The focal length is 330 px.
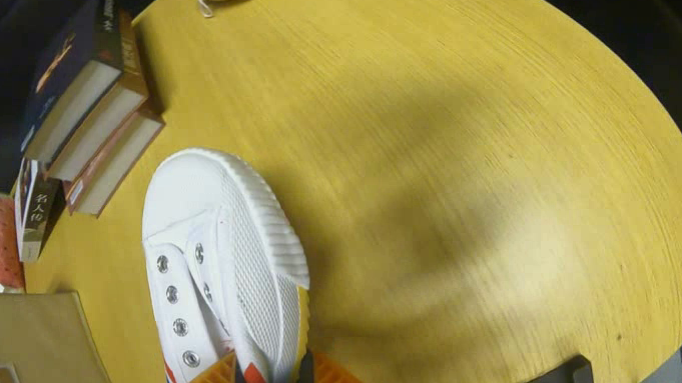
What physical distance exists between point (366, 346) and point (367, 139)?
0.164m

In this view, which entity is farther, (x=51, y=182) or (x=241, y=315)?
(x=51, y=182)

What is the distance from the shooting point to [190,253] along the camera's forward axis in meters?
0.133

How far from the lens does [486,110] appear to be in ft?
0.673

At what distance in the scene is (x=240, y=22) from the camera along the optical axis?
31.7 centimetres

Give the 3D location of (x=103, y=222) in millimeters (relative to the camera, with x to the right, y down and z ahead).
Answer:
(-291, 37, 329)

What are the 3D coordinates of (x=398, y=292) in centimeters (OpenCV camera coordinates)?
(3.9, 7.3, 20.0)

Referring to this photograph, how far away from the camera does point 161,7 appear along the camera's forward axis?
1.365ft

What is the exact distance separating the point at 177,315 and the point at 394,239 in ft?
0.459

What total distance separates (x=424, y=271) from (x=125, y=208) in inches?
12.67

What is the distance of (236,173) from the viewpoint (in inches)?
5.20

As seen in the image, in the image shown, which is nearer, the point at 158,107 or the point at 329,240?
the point at 329,240

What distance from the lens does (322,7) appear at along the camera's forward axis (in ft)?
0.912

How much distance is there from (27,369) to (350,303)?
37.3 centimetres

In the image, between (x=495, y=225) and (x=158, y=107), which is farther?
(x=158, y=107)

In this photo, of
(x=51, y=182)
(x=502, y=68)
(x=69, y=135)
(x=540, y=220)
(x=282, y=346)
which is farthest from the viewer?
(x=51, y=182)

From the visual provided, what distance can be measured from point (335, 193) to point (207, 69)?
8.79 inches

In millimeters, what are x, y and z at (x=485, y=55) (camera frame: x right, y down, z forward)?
(113, -119, 212)

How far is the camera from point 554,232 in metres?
0.174

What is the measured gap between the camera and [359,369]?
0.639ft

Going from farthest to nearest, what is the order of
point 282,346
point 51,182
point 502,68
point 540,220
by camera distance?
point 51,182
point 502,68
point 540,220
point 282,346

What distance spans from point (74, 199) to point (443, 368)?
0.424 m

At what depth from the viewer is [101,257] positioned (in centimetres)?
31.8
